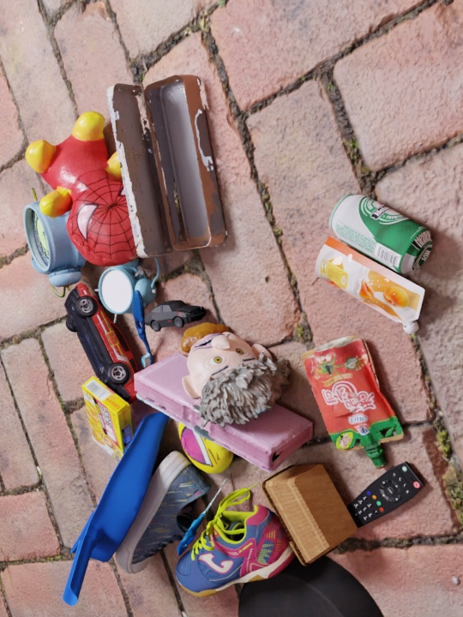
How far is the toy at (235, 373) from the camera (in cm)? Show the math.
Opposite edges: (182, 379), (288, 379)
True size across the line of sight ≈ 13.1 cm
Size in the image = 288 - 182 = 106 px
Focal length ≈ 790 px
Depth = focal length × true size / size in the image = 790 × 13.1 / 106 = 97.6 cm
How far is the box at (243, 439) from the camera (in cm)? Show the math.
Opposite edges: (140, 371), (295, 451)
True size across the line of sight ≈ 22.3 cm
Size in the image = √((295 - 140)² + (451 - 371)²) = 174 px
Depth = focal length × true size / size in the image = 790 × 22.3 / 174 = 101.2 cm
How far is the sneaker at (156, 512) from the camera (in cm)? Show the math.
Opposite edges: (190, 462), (129, 573)
True size across the line of sight ≈ 18.2 cm
Size in the image = √((190 - 129)² + (573 - 462)²) = 127 px
Depth = focal length × true size / size in the image = 790 × 18.2 / 127 = 113.2 cm
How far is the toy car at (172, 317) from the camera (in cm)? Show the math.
Opposite edges: (144, 318), (206, 309)
True size across the line of sight ≈ 8.3 cm
Size in the image = √((206 - 144)² + (318 - 309)²) = 63 px
Depth = focal length × true size / size in the image = 790 × 8.3 / 63 = 104.1 cm
